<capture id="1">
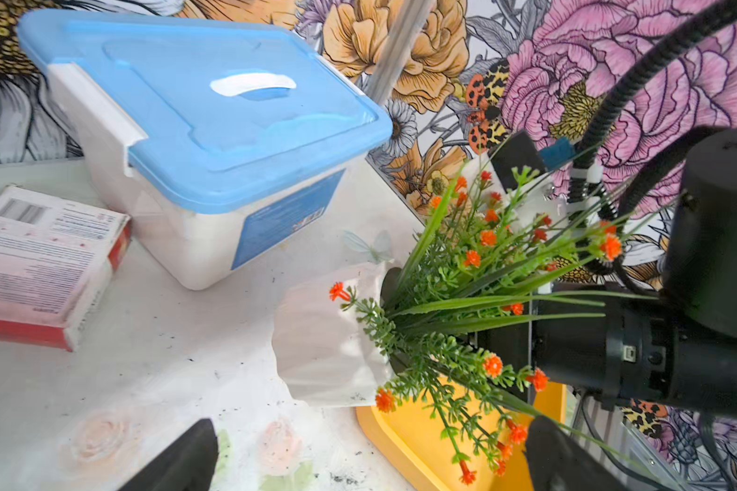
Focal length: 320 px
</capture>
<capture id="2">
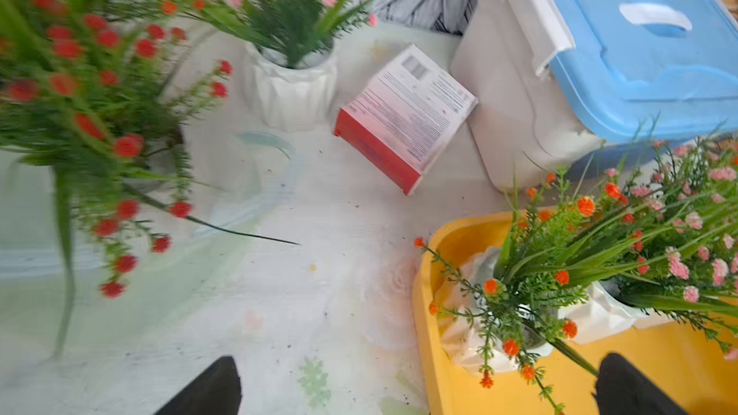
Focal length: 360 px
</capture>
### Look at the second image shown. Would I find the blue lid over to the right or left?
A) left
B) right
B

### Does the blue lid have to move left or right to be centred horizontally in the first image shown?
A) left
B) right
B

